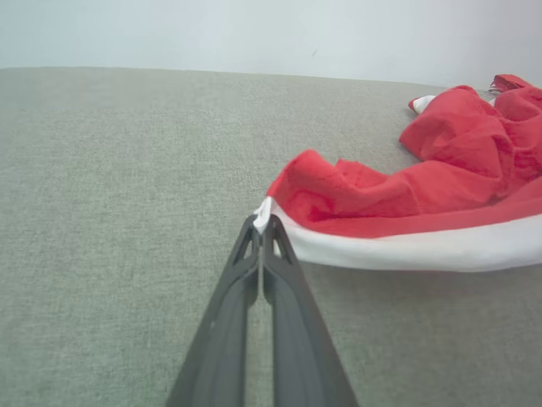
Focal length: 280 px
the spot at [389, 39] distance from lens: 61.8 centimetres
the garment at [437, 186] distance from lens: 17.7 centimetres
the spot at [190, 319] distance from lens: 13.3 centimetres
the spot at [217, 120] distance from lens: 26.1 centimetres
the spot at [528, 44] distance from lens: 69.3 centimetres
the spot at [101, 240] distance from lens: 15.3 centimetres
